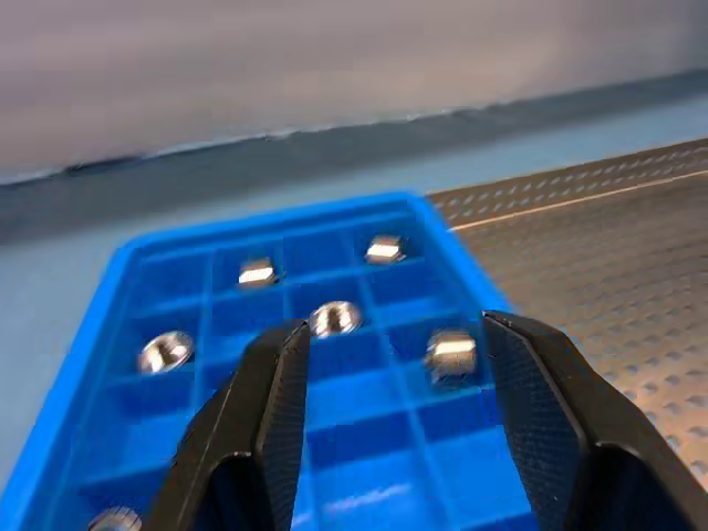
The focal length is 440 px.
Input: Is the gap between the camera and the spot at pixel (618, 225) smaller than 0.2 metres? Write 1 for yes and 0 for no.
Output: 0
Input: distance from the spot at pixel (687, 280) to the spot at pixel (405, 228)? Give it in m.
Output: 0.218
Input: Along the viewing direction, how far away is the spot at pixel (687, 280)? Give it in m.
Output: 0.327
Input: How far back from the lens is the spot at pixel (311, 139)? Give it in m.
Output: 0.581
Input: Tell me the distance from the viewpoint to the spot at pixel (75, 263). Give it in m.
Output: 0.373
